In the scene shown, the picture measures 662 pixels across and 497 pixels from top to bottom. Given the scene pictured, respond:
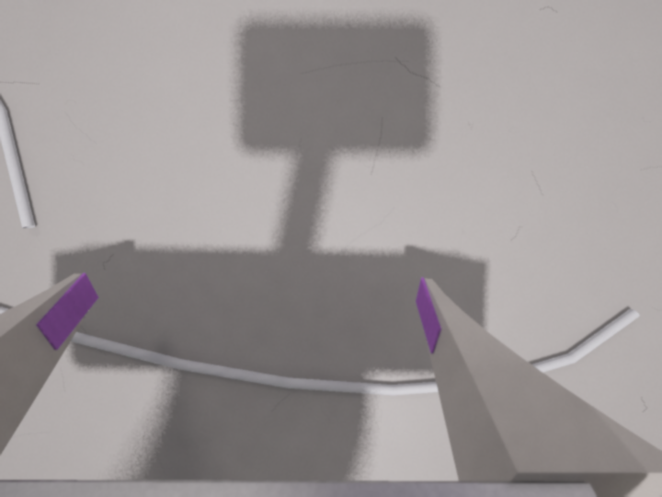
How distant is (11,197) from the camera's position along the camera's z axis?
12.0cm

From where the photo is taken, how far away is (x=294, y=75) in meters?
0.121

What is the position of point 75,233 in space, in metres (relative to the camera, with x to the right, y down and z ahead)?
(-0.092, -0.005, 0.120)

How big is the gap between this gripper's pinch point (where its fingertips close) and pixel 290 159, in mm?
49

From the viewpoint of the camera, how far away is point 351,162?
121 mm

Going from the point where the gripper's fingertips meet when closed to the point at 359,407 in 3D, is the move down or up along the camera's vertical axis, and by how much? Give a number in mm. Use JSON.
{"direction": "down", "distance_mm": 46}

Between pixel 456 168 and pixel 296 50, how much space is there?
72 mm

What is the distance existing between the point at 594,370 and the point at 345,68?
0.142m

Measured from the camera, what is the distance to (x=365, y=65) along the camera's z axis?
12.1 centimetres

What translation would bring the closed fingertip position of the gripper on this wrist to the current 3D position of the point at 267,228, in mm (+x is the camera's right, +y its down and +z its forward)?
(-1, -19, 21)

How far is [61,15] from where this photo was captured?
12.1 cm

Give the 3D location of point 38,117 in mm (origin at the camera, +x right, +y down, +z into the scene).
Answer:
(-105, -47, 120)

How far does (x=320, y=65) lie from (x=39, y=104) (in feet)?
0.336

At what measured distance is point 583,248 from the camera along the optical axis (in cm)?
12.2

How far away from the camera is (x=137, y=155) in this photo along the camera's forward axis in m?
0.120

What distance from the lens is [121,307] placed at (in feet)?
0.393

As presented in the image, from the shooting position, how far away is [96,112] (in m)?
0.120

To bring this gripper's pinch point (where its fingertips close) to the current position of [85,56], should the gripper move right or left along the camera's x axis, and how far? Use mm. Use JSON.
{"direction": "left", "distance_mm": 67}

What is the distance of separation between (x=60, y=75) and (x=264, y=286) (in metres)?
0.106

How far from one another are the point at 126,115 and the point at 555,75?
6.17 inches

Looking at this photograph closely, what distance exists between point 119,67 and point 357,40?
0.087m

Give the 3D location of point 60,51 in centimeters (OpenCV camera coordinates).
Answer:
(-9.8, -7.1, 12.1)
